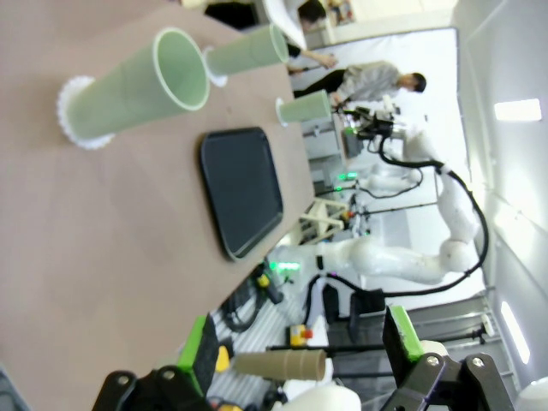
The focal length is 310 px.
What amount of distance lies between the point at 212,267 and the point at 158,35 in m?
0.42

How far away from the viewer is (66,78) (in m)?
0.29

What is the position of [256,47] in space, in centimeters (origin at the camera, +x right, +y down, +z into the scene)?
(-4.5, -34.8, 55.0)

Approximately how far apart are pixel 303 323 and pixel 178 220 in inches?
42.64

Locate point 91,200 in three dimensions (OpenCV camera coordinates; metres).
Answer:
(-0.228, -0.026, 0.329)

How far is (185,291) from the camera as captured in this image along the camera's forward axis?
1.587ft

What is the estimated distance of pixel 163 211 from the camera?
455mm

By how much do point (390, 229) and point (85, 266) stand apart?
8.939 ft

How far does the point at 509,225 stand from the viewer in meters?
2.90

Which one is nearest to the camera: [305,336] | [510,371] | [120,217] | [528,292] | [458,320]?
[120,217]

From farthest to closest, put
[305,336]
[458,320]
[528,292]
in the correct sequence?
[458,320]
[528,292]
[305,336]

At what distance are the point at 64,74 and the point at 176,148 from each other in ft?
0.78

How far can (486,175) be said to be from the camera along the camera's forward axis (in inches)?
136.35

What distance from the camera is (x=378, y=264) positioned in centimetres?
104.2

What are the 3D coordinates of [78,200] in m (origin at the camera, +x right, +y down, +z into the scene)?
(-0.235, -0.025, 0.310)

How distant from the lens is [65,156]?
0.29 metres

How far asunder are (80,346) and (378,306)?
3753 mm

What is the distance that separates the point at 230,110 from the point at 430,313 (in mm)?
4480

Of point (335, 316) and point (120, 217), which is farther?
point (335, 316)

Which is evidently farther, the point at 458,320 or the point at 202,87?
the point at 458,320

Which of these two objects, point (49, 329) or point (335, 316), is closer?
point (49, 329)

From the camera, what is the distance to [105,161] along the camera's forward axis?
35.3cm

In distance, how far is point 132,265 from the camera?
384 millimetres
